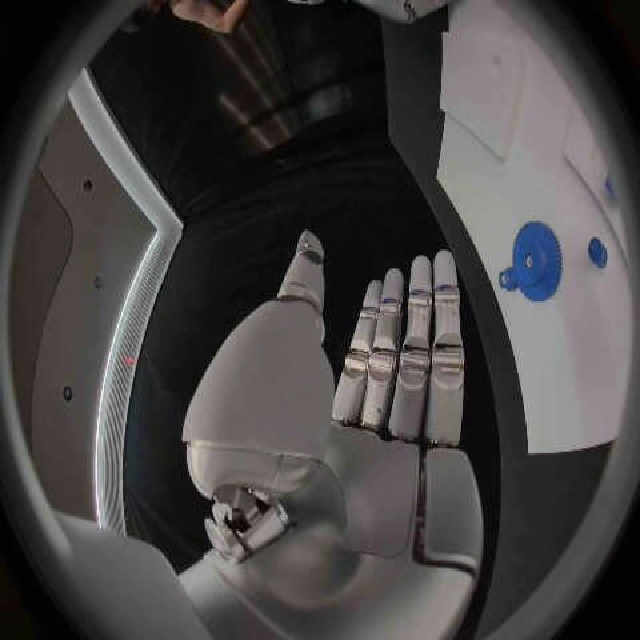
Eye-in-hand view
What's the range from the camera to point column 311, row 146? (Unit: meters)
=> 1.040 m
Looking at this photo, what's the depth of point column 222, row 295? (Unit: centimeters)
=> 95.6 cm
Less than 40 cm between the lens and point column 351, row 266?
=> no
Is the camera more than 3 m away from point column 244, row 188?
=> no
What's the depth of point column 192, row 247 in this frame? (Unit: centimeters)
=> 122.3 cm
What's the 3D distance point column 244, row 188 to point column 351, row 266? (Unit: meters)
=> 1.109 m
